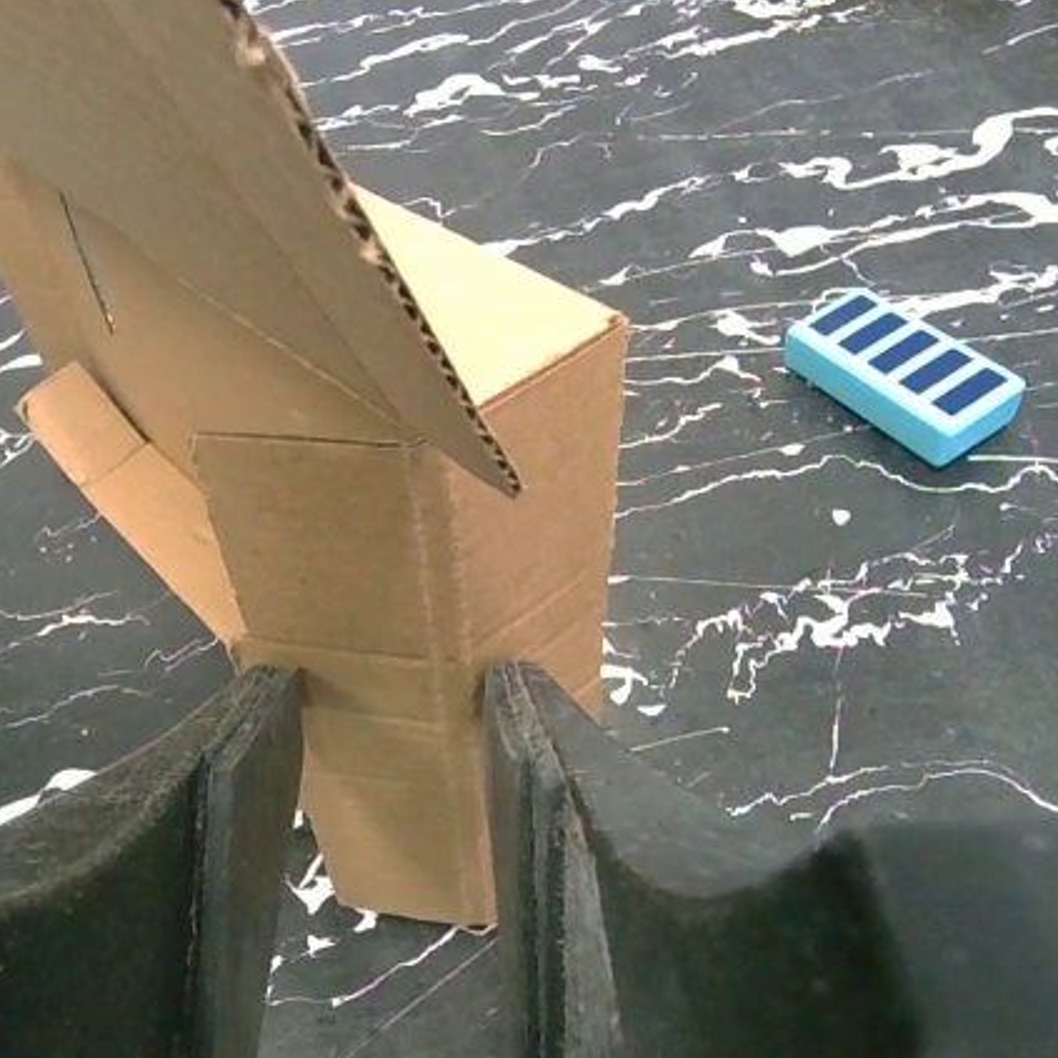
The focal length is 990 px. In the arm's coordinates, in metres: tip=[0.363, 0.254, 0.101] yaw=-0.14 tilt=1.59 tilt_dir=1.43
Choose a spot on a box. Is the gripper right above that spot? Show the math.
Box: at (341, 416)
Where the gripper would land: (386, 685)
Offset right in the picture ≈ 0.004 m
Offset up in the picture ≈ 0.005 m
Picture right, in the arm's axes = (cos(yaw), sin(yaw)) = (cos(-0.14), sin(-0.14)) = (0.990, -0.140)
Picture up, in the arm's axes = (-sin(yaw), cos(yaw)) = (0.140, 0.990)
Move = offset right × picture right + offset up × picture up = 0.004 × (0.990, -0.140) + 0.005 × (0.140, 0.990) = (0.005, 0.004) m
New position = tip + move = (0.363, 0.254) + (0.005, 0.004) = (0.368, 0.258) m
Distance to move = √(0.005² + 0.004²) = 0.006 m
Lined up (within 0.02 m)? 0.006 < 0.02, so yes
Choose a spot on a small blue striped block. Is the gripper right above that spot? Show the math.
Small blue striped block: at (929, 391)
Where the gripper would land: (386, 685)
Offset right in the picture ≈ 0.131 m
Offset up in the picture ≈ 0.117 m
Picture right, in the arm's axes = (cos(yaw), sin(yaw)) = (cos(-0.14), sin(-0.14)) = (0.990, -0.140)
Picture up, in the arm's axes = (-sin(yaw), cos(yaw)) = (0.140, 0.990)
Move = offset right × picture right + offset up × picture up = 0.131 × (0.990, -0.140) + 0.117 × (0.140, 0.990) = (0.146, 0.097) m
New position = tip + move = (0.363, 0.254) + (0.146, 0.097) = (0.509, 0.351) m
Distance to move = √(0.146² + 0.097²) = 0.175 m
Lined up (within 0.02 m)? 0.175 ≥ 0.02, so no
